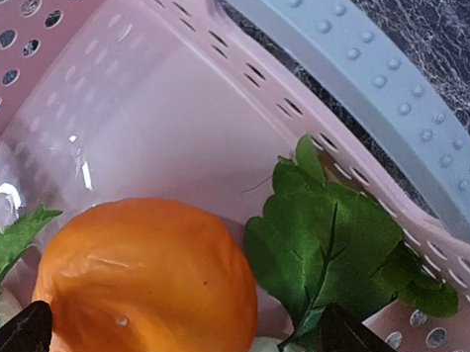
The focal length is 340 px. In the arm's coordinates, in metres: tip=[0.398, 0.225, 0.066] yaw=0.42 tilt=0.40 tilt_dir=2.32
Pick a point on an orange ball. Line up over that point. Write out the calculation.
Orange ball: at (144, 282)
Where the gripper would land: (186, 325)
Offset right in the picture ≈ -0.010 m
Offset up in the picture ≈ 0.017 m
Picture right, in the arm's axes = (cos(yaw), sin(yaw)) = (cos(0.42), sin(0.42)) = (0.913, 0.408)
Picture up, in the arm's axes = (-sin(yaw), cos(yaw)) = (-0.408, 0.913)
Move = offset right × picture right + offset up × picture up = -0.010 × (0.913, 0.408) + 0.017 × (-0.408, 0.913) = (-0.016, 0.011) m
Goal = tip + move = (0.398, 0.225) + (-0.016, 0.011) = (0.382, 0.236) m
Distance to move = √((-0.016)² + 0.011²) = 0.019 m
Already lined up (within 0.02 m)? 0.019 < 0.02, so yes
